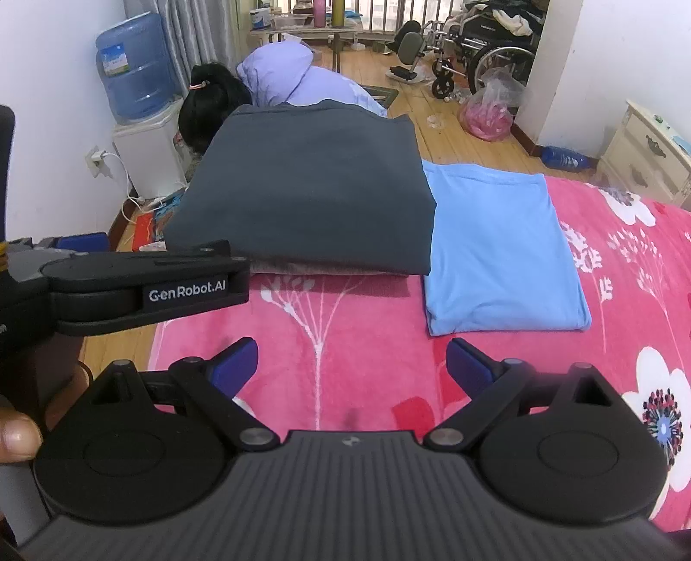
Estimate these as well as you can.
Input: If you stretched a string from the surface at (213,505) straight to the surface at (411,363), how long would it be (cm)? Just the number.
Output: 40.0
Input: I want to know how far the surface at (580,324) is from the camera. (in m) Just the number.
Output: 0.454
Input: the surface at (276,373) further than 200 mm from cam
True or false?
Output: True
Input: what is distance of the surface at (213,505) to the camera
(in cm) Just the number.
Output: 3.9
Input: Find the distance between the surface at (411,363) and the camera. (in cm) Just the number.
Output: 41.8
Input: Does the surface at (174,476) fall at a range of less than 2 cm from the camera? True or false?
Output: False
